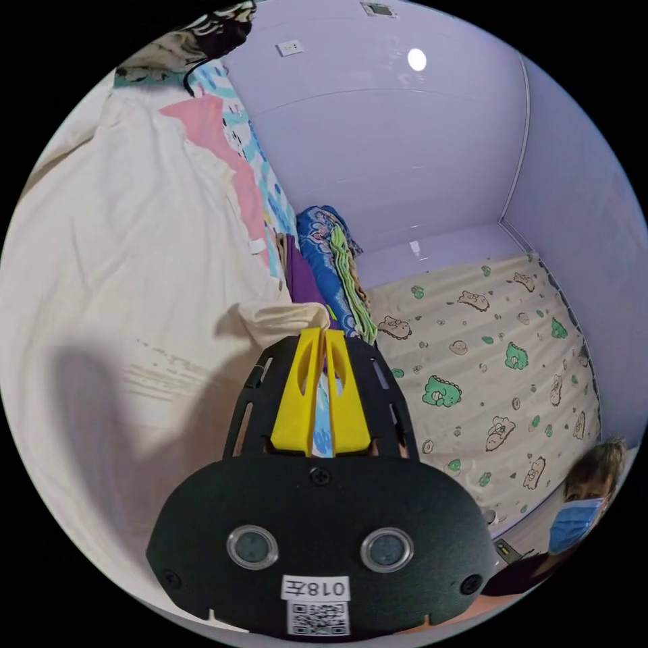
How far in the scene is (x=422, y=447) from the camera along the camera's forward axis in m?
1.158

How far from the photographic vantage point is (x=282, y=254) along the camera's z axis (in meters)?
0.665

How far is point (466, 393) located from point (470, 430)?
307 millimetres

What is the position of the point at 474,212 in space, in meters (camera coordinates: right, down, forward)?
(1.902, -1.495, 1.707)

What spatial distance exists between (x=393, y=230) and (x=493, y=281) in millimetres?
1228

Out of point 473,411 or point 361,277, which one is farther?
point 361,277

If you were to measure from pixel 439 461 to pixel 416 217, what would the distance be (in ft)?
7.750

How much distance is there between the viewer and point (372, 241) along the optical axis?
6.452ft

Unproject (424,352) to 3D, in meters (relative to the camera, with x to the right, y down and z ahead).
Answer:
(0.800, 0.186, 1.425)

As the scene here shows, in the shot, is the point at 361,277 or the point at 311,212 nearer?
the point at 311,212

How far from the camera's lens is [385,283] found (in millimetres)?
1835

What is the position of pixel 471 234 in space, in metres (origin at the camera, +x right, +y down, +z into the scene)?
(1.900, -1.239, 1.859)

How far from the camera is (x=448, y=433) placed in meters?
1.149

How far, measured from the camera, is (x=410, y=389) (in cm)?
133.5

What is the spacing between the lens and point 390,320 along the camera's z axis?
5.343ft

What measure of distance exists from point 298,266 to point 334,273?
52.4 centimetres

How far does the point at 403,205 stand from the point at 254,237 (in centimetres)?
186.7

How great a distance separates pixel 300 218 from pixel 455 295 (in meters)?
1.578

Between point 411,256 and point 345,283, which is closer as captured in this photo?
point 345,283

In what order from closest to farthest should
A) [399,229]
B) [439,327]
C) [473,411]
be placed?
[473,411]
[439,327]
[399,229]

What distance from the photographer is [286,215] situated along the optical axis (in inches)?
43.64

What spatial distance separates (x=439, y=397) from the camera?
1260 mm

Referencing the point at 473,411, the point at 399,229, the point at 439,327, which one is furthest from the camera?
the point at 399,229
